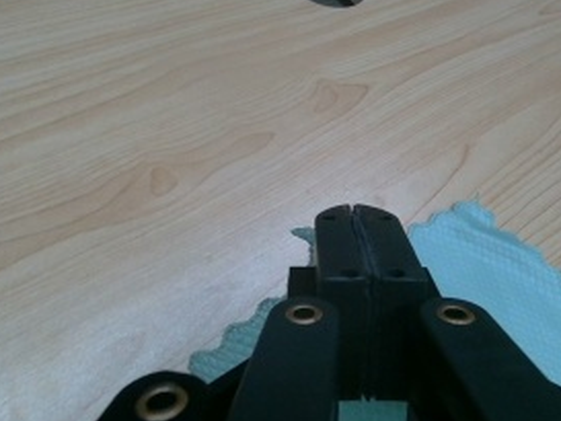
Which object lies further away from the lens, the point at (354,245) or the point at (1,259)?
Looks like the point at (1,259).

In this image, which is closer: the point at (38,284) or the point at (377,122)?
Should be the point at (38,284).

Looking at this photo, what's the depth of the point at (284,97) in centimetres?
24 centimeters.

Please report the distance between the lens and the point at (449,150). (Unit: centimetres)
I'd say 23 centimeters.

